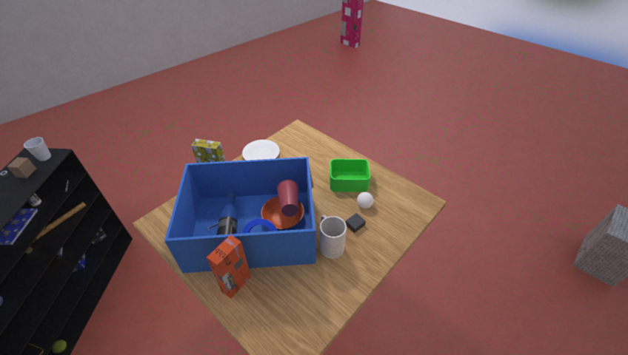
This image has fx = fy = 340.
From where this photo was taken, how far away is the mug at [329, 243] in cm?
98.5

what depth is the ball at [365, 200] at
Report lengths in cm.
114.0

Between the mug at [329, 243] and the bin at [349, 172], what's the distance in cm?
39.1

Say which is more distant from the camera: the bin at [349, 172] or the cup at [288, 197].
bin

Does the spot at pixel [627, 350] fall at a range of less than 90 centimeters from the camera?
no

